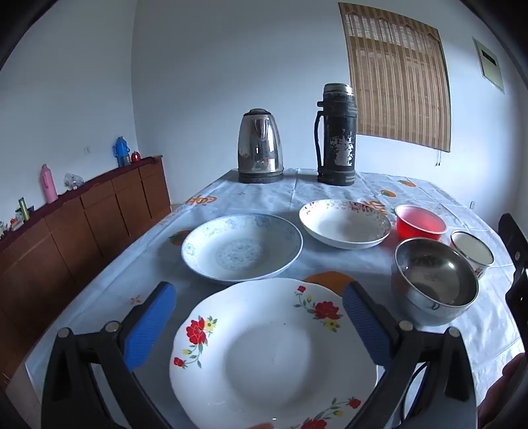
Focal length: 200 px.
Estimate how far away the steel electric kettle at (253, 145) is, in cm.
66.8
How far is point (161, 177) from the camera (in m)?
2.261
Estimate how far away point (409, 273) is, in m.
0.198
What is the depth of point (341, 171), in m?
0.578
